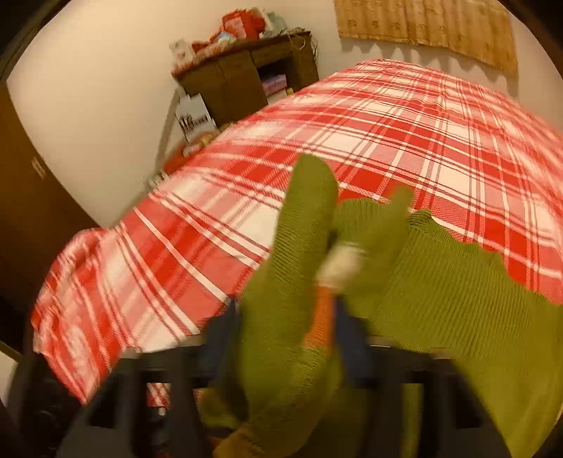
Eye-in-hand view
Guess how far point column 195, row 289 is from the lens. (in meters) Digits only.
0.187

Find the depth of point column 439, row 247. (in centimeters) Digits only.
14.8

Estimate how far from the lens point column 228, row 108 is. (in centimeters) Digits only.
120.5

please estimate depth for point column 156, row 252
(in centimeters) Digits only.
22.8

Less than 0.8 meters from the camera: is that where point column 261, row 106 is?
No

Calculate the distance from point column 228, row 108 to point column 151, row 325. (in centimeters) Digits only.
143.1

